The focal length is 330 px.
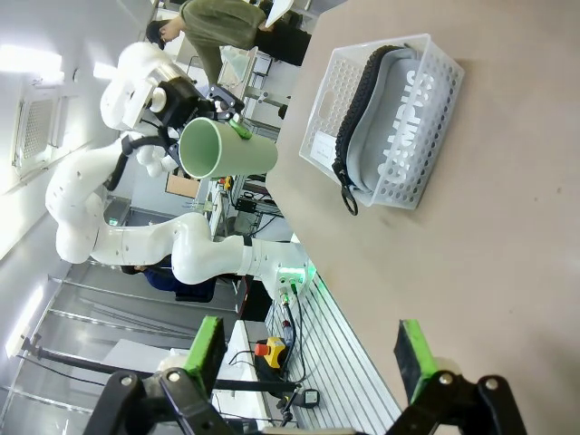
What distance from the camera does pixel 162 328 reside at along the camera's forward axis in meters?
3.461

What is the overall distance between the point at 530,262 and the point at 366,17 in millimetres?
649

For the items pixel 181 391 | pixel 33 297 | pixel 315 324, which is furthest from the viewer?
pixel 33 297

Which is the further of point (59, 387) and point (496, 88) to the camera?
point (59, 387)

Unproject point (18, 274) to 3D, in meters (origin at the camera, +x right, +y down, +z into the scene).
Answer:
(-2.846, 0.495, 2.696)

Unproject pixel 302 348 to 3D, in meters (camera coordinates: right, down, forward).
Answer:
(0.051, 0.357, 0.934)

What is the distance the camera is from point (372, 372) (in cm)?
61.7

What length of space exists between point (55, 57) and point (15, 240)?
6.711ft

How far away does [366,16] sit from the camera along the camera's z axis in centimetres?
63.7

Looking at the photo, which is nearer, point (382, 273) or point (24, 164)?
point (382, 273)

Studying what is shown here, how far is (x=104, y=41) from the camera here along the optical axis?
362.6 centimetres

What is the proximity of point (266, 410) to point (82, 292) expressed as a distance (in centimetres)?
342.9

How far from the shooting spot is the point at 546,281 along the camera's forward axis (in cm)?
21.7

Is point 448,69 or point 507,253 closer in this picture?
point 507,253

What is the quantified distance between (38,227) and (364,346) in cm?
396.5

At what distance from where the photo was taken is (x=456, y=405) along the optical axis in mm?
81

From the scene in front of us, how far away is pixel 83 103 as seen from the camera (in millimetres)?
3622

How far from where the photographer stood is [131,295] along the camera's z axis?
3.688 m

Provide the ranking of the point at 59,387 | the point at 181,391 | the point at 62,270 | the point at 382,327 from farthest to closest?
the point at 62,270 > the point at 59,387 > the point at 382,327 > the point at 181,391

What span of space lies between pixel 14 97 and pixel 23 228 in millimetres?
1403

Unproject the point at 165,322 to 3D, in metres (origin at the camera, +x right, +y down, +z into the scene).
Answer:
(-1.374, 1.085, 3.536)

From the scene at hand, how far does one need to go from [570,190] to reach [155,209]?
202.22 inches

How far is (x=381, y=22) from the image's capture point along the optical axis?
1.870 ft
